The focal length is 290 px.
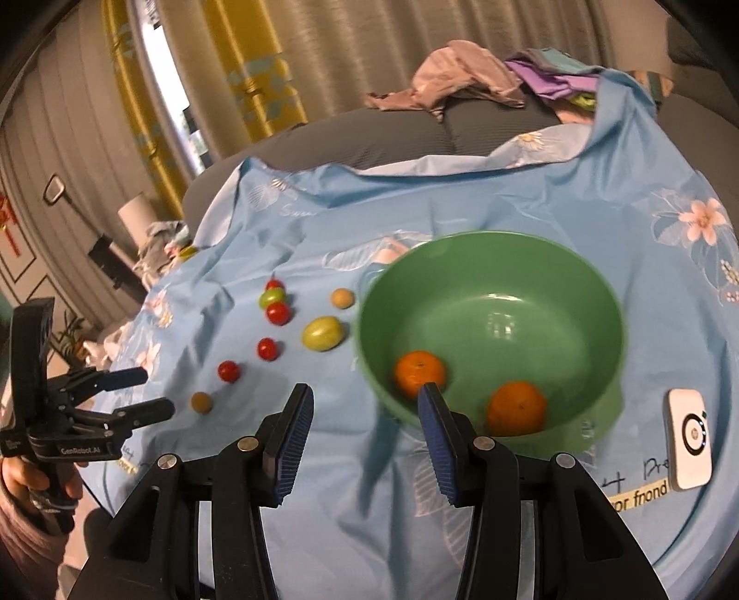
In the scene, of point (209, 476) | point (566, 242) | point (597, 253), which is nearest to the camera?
point (209, 476)

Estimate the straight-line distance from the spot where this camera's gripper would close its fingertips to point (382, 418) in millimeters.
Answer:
82

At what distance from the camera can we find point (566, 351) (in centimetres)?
20.7

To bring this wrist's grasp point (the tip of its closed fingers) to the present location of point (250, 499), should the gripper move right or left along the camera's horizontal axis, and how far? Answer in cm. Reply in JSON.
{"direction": "left", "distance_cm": 3.0}

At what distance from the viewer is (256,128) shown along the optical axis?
87.5cm

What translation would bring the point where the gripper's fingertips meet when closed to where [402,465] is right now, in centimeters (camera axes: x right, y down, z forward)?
(2.4, 7.6, 6.3)

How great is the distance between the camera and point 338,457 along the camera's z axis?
0.597 ft

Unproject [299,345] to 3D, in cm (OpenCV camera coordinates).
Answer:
(-8.0, 3.3, 32.5)

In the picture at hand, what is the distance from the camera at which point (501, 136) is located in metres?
0.468

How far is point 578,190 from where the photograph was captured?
396mm

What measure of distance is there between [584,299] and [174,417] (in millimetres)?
462

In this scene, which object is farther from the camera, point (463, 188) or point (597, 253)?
point (463, 188)

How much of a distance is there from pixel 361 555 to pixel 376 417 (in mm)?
102

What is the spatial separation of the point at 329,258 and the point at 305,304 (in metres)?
0.071

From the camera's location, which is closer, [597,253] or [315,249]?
[597,253]

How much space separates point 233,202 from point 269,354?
1.717 feet

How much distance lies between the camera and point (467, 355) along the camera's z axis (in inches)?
9.72

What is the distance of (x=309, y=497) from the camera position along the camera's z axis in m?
0.182

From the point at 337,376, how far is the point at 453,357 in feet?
0.375

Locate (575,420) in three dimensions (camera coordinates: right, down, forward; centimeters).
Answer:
(10.6, 5.3, 11.0)

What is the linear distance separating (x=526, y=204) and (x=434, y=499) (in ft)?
1.461

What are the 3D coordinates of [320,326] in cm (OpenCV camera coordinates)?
(-5.0, 1.0, 29.5)

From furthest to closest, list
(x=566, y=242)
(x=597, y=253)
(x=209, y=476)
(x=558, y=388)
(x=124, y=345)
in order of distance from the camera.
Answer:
(x=124, y=345), (x=566, y=242), (x=597, y=253), (x=558, y=388), (x=209, y=476)

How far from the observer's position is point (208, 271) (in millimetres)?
547

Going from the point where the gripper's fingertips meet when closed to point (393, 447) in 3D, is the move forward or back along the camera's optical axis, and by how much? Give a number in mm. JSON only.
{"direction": "forward", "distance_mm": 74}

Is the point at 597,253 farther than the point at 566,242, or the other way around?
the point at 566,242

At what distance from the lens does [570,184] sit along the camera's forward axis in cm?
39.8
